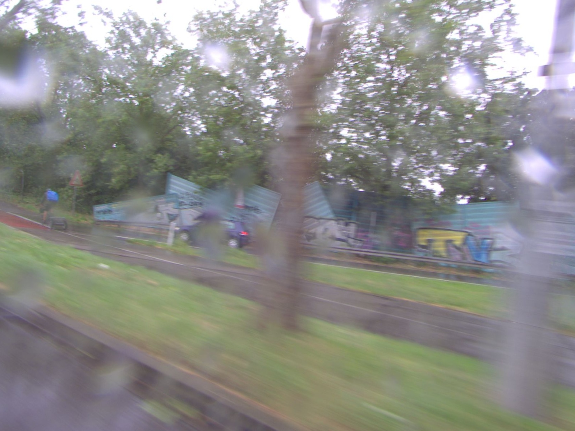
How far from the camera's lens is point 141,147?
26027 mm

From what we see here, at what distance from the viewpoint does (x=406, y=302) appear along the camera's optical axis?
8409mm

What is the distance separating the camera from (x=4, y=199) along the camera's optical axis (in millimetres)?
31684

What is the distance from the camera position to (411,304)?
319 inches

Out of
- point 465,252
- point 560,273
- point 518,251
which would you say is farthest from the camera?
point 465,252

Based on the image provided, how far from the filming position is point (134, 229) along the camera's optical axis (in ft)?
77.2

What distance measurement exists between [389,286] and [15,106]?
30.8 meters

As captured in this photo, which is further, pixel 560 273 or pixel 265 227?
pixel 265 227

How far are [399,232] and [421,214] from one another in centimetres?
169

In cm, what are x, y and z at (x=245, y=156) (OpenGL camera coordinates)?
(-264, 359, -2274)

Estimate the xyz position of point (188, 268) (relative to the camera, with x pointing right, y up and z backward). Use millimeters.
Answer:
(-2720, -1411, -9818)

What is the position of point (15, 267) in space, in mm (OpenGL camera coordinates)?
(-4412, -808, -5872)

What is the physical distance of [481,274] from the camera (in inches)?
830

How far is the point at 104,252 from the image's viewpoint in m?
10.9

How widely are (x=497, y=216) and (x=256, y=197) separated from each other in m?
15.2

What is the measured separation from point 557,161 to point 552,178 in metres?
0.14

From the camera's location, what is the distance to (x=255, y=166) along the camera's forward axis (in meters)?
25.4

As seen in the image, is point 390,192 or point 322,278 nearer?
point 322,278

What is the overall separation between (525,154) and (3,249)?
9515 mm

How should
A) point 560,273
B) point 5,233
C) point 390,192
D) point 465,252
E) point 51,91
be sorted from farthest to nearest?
point 465,252, point 390,192, point 5,233, point 51,91, point 560,273

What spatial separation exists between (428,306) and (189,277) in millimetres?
5692

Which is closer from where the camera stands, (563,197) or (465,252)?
(563,197)

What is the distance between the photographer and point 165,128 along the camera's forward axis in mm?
29707
